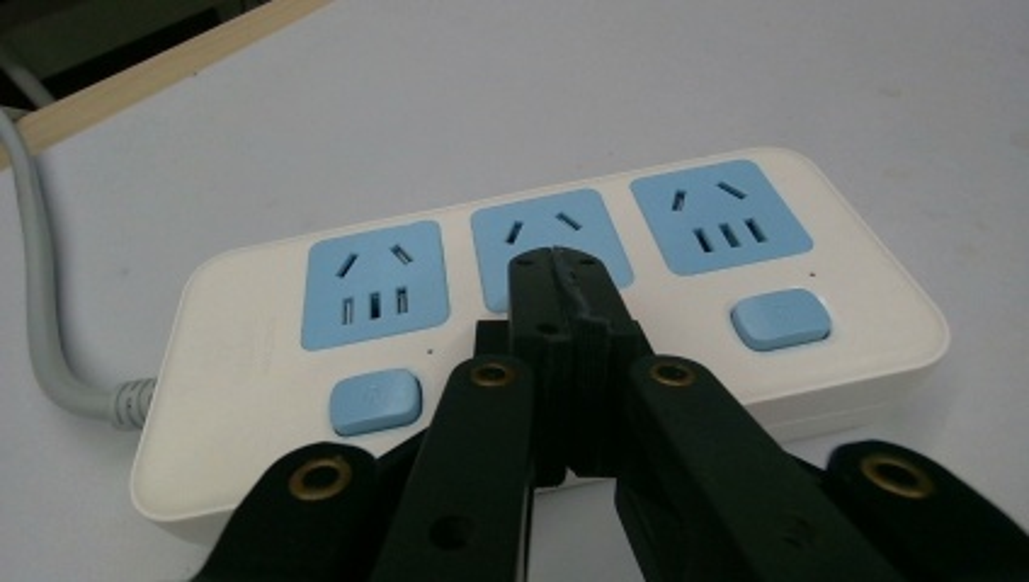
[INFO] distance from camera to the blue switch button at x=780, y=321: 11 centimeters
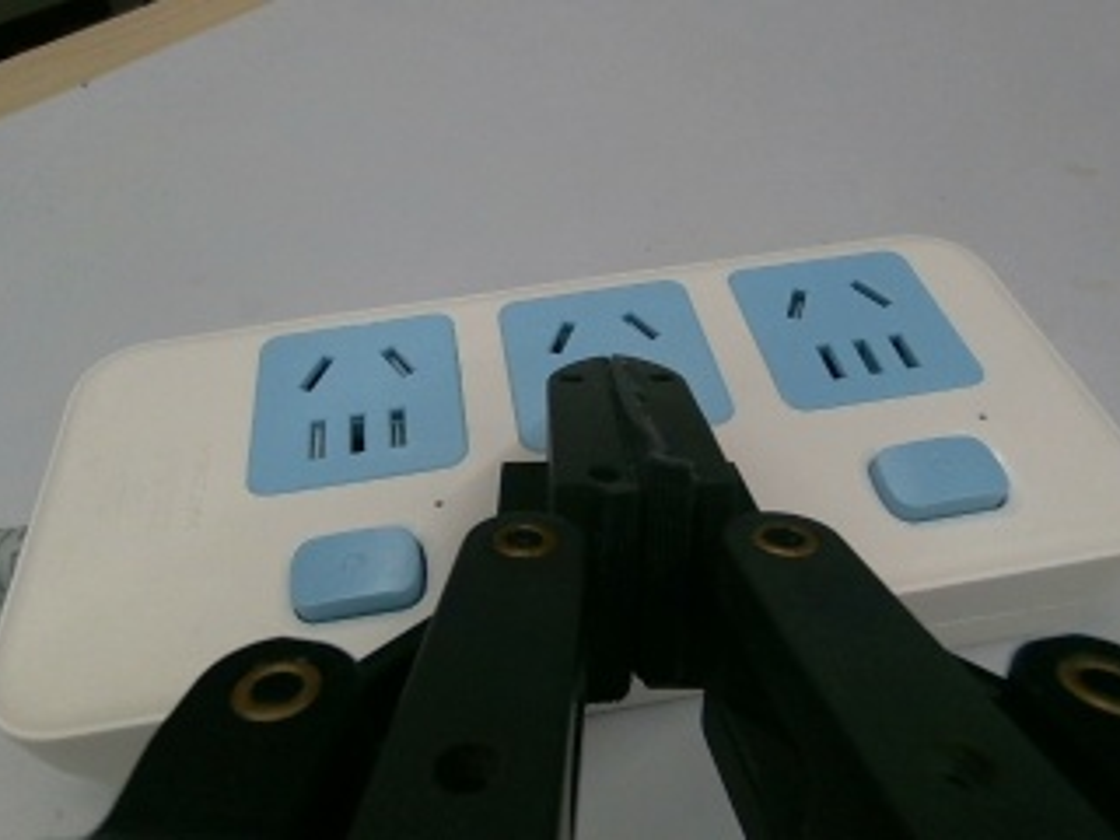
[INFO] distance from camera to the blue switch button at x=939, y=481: 11 centimeters
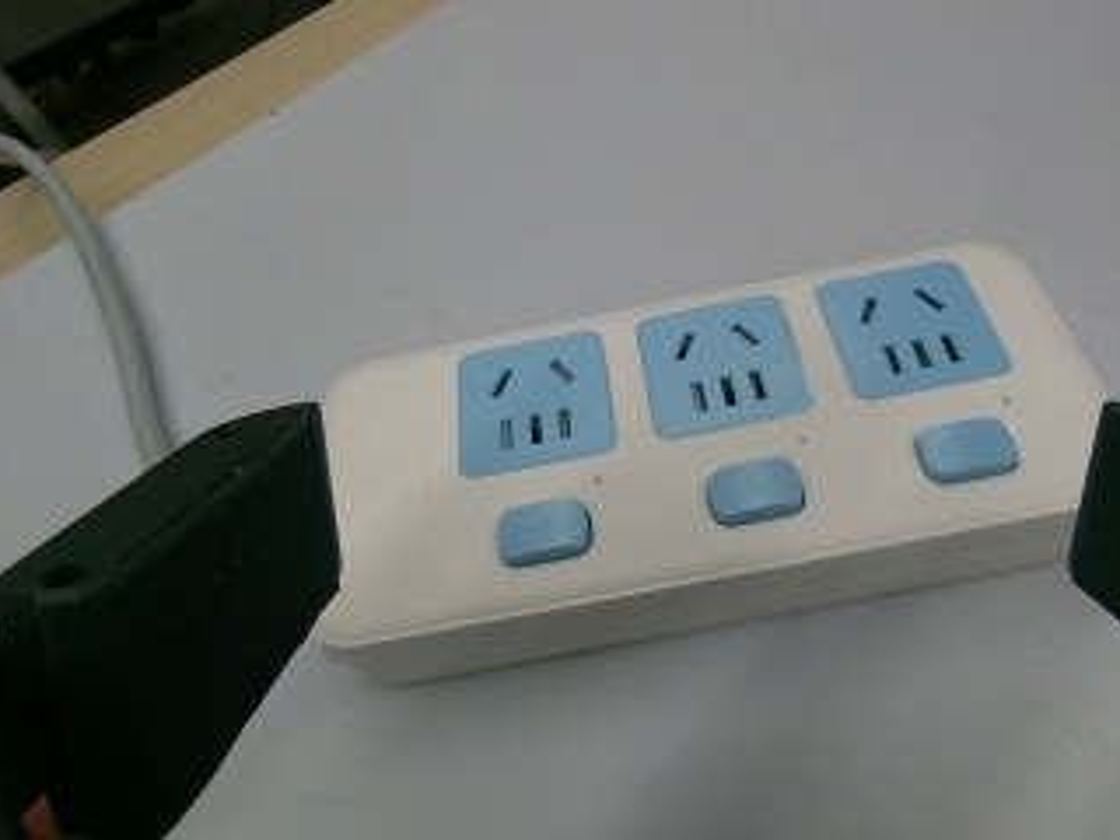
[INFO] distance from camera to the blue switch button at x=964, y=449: 15 centimeters
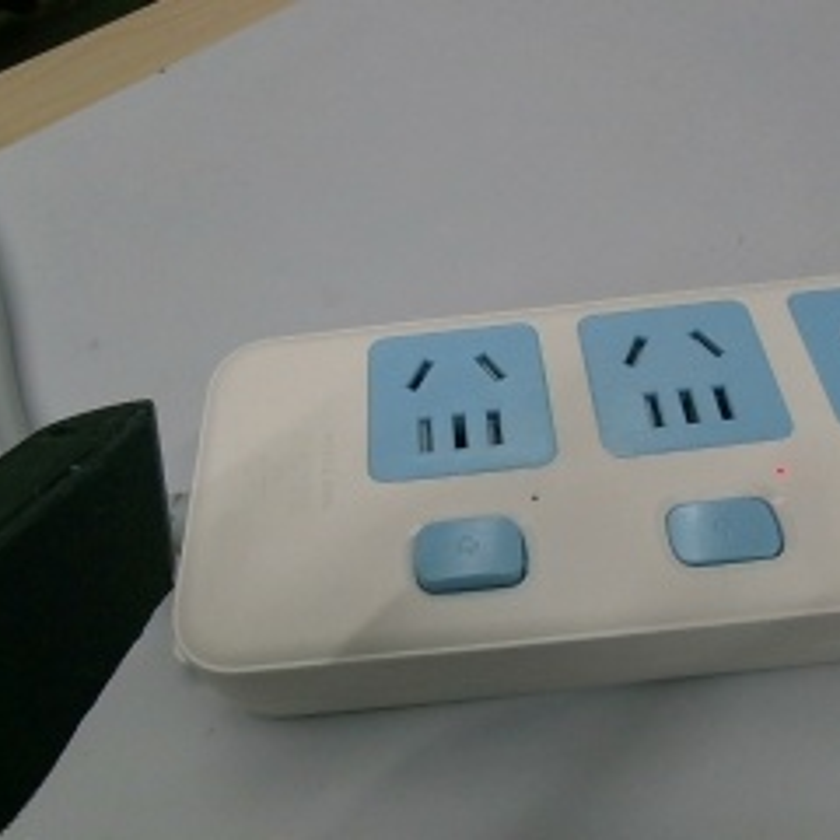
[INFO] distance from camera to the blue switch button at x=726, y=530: 13 centimeters
